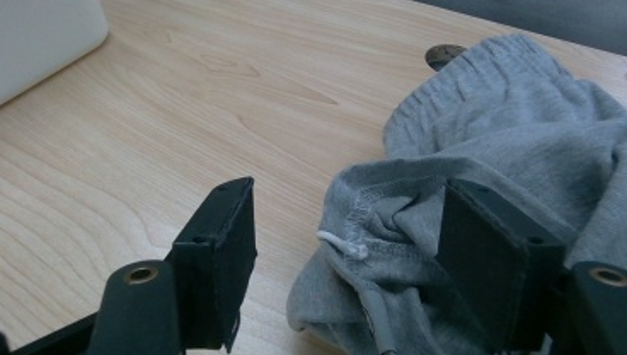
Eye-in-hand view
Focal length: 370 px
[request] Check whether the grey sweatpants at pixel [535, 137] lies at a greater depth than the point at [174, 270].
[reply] Yes.
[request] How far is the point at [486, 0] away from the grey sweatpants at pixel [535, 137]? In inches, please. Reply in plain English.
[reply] The direct distance between the point at [486, 0] and the grey sweatpants at pixel [535, 137] works out to 70.0in.
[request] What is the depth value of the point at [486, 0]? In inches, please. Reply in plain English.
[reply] The distance between the lens and the point at [486, 0] is 62.7in.
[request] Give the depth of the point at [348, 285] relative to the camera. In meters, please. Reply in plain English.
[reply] Looking through the camera, the point at [348, 285] is about 0.137m away.
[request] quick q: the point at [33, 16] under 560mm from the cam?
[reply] Yes.
